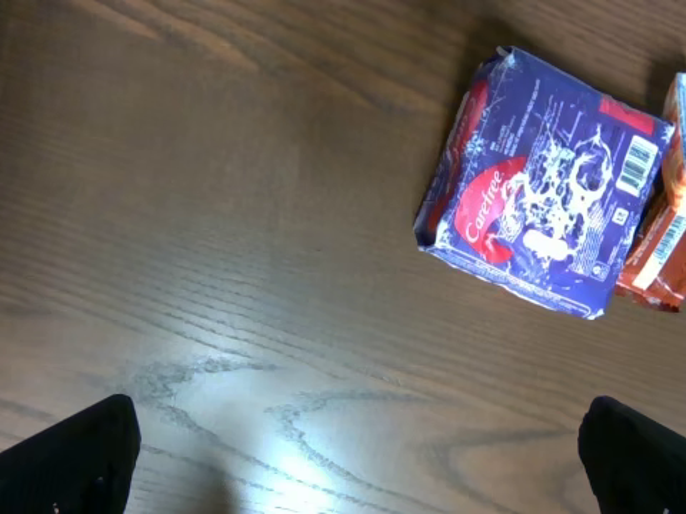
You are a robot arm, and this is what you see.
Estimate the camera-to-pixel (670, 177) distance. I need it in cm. 28.1 cm
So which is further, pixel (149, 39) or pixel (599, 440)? pixel (149, 39)
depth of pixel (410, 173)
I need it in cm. 30.7 cm
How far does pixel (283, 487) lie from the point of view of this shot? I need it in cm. 32.4 cm
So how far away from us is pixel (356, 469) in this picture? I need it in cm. 32.7 cm
